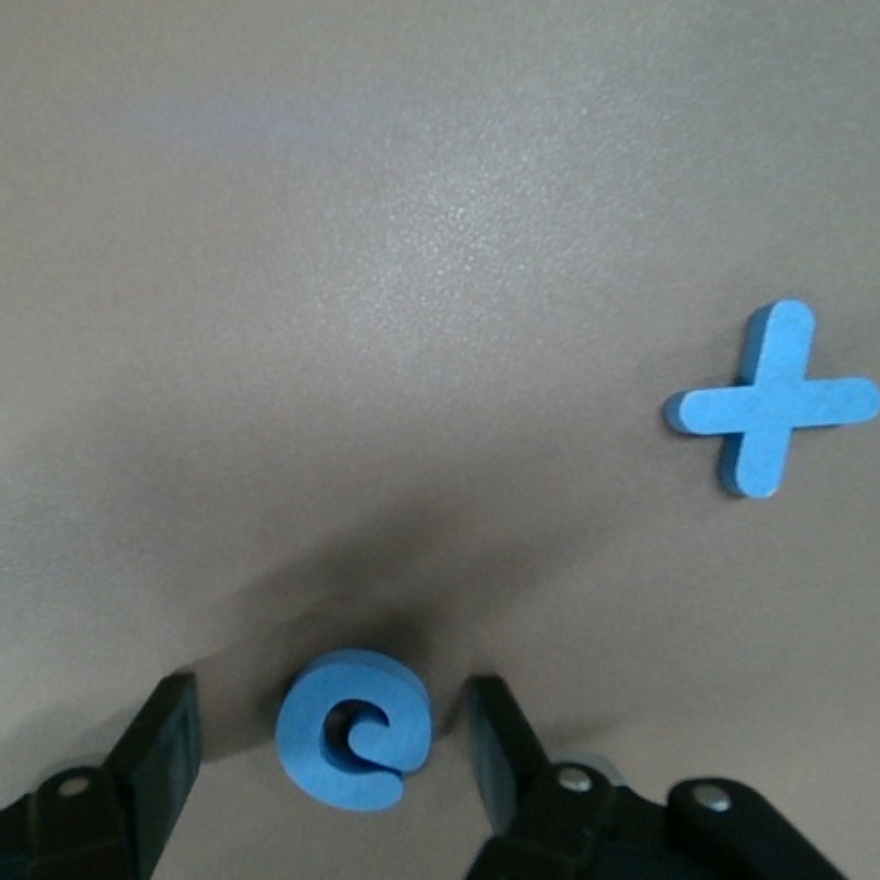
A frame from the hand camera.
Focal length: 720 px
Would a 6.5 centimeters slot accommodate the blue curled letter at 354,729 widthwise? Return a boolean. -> true
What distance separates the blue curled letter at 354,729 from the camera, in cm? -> around 14.6 centimeters
